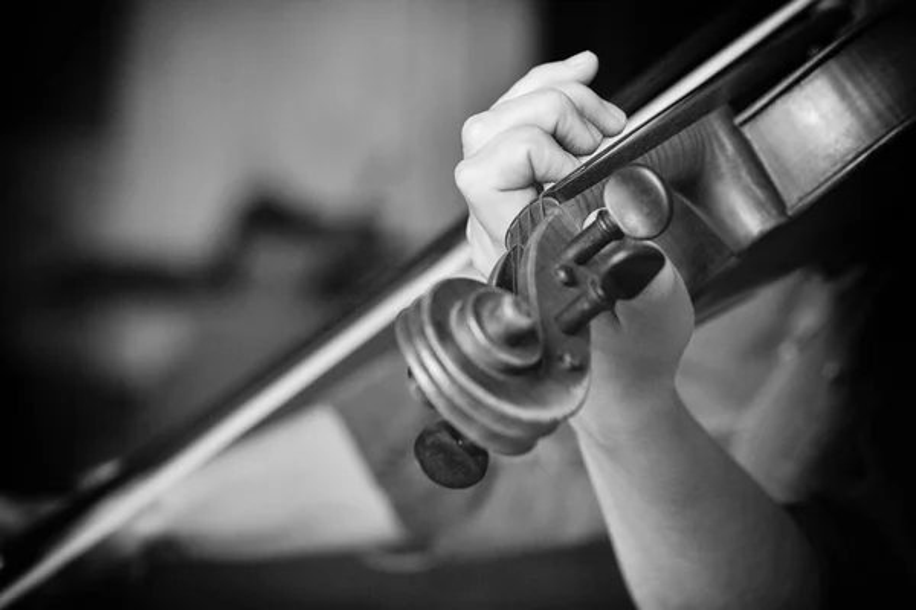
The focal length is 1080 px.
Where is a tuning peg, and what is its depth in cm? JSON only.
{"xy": [449, 456], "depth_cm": 32.3}
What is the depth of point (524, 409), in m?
0.312
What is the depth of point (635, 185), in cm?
31.9
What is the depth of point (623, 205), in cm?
32.0
